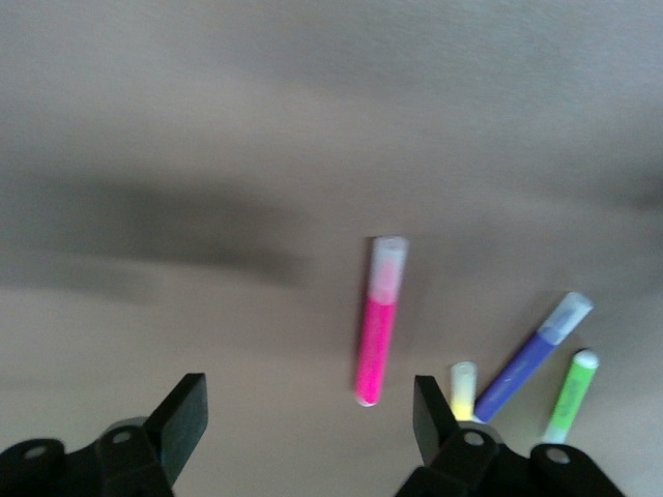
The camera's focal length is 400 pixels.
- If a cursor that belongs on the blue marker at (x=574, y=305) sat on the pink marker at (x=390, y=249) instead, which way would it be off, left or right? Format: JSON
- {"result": "left"}
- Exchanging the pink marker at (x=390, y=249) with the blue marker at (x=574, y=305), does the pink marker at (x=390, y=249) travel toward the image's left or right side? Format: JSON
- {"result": "right"}
